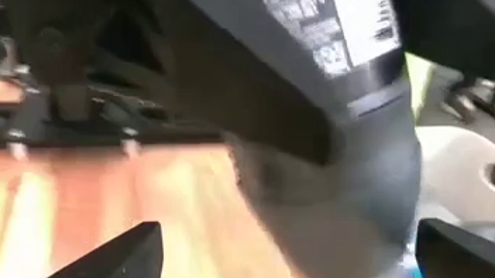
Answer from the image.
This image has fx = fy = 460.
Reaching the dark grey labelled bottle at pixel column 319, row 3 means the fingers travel zero centimetres right, five centimetres up and one centimetre back.
